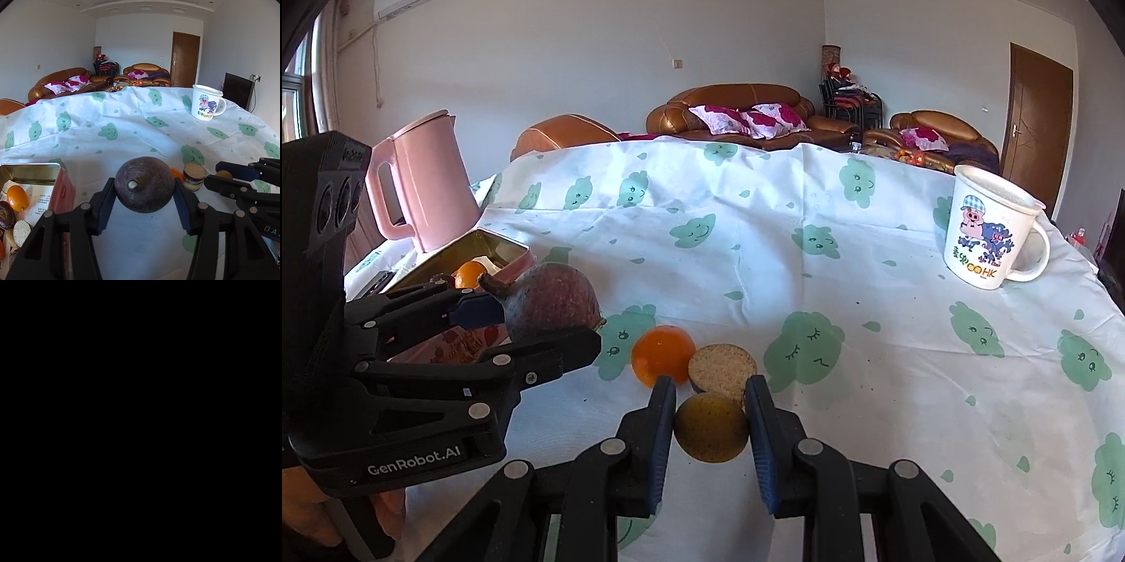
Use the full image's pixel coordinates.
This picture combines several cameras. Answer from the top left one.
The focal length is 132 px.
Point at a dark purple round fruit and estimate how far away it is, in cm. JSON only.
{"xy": [144, 183], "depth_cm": 8.8}
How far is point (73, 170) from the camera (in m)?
0.189
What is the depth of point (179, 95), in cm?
42.6
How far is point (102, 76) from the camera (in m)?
3.391
